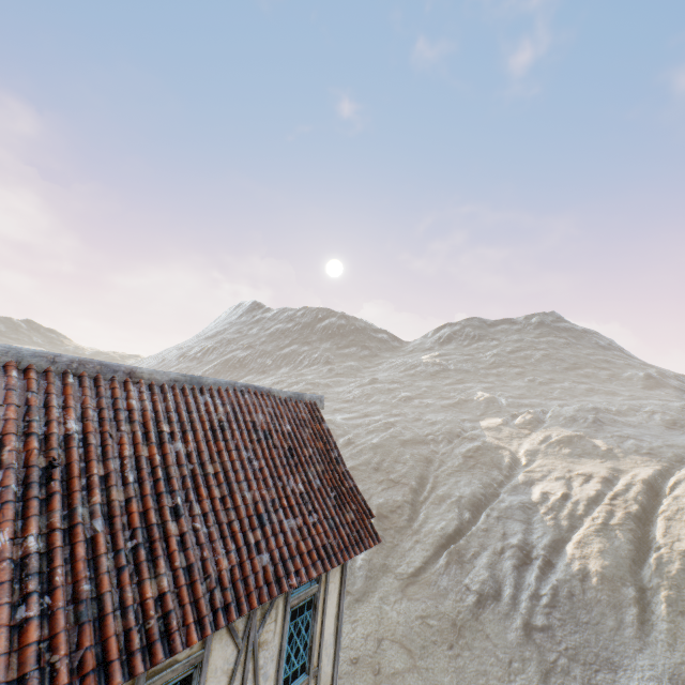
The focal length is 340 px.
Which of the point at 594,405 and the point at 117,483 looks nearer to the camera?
the point at 117,483

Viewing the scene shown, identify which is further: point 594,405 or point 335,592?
point 594,405

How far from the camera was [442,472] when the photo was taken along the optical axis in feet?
119

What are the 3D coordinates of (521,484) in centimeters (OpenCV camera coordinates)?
(1701, 1346, 3250)

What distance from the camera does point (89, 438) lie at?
451 centimetres

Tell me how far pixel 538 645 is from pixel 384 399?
145 ft

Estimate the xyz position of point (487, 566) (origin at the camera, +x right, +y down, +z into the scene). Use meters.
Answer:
(9.99, 15.45, 23.59)

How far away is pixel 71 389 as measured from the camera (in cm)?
476

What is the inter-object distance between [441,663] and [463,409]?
1633 inches

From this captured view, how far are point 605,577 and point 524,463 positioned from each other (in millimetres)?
16011

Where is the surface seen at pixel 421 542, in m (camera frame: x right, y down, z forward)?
(6.21, 15.75, 27.03)

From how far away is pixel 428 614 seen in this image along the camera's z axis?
21266mm

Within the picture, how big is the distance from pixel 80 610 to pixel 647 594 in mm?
30192

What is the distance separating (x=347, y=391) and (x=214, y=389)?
6366cm

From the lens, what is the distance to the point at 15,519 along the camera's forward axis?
3.49m

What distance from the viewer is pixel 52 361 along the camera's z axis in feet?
15.7

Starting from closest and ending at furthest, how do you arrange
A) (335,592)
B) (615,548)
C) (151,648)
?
(151,648) → (335,592) → (615,548)

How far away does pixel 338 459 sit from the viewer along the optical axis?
8578mm

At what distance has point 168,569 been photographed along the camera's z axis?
13.7 ft

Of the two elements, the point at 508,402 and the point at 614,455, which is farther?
the point at 508,402

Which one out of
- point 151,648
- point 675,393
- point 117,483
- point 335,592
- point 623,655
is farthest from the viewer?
point 675,393

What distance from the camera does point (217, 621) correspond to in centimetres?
414

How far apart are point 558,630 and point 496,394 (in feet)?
151
